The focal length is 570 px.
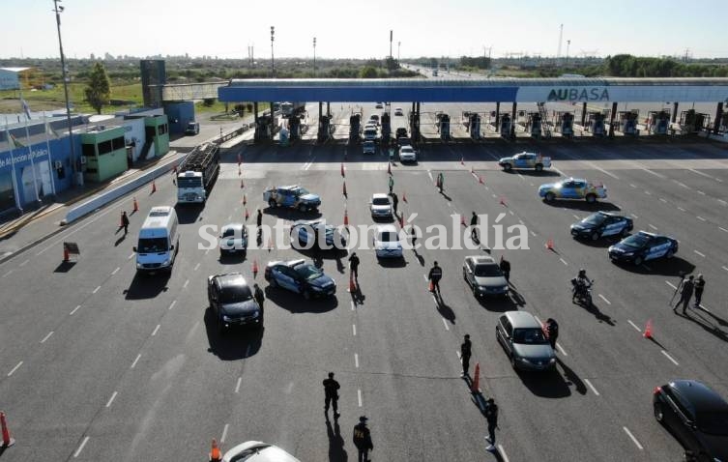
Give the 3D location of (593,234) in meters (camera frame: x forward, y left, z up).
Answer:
(30.48, -12.31, -0.18)

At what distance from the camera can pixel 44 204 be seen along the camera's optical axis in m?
38.0

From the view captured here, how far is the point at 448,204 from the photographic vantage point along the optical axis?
38.2 metres

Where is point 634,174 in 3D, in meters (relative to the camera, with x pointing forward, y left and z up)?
(47.41, -22.61, 4.72)

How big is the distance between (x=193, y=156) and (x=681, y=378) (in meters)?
38.1

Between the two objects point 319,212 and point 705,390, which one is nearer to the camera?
point 705,390

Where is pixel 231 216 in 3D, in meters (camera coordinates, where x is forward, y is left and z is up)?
(35.66, 8.32, 0.94)

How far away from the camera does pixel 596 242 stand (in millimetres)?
30625

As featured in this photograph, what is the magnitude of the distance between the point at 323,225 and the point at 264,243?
3.49 m

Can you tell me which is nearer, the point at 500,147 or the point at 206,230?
the point at 206,230

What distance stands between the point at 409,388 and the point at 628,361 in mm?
7426

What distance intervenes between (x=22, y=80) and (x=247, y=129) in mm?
37569

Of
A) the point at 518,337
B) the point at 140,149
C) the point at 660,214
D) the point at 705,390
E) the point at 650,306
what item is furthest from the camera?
the point at 140,149

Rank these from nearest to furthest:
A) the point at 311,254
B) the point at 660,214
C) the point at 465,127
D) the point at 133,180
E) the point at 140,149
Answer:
the point at 311,254 → the point at 660,214 → the point at 133,180 → the point at 140,149 → the point at 465,127

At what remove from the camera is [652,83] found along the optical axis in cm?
6262

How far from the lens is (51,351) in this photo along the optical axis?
19.0 metres

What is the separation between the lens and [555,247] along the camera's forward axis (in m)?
29.6

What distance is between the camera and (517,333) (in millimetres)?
18281

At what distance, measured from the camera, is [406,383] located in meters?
17.1

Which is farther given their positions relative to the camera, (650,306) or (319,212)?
(319,212)

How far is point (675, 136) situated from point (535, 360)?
2355 inches

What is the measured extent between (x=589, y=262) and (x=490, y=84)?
1526 inches

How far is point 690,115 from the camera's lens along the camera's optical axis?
66.8m
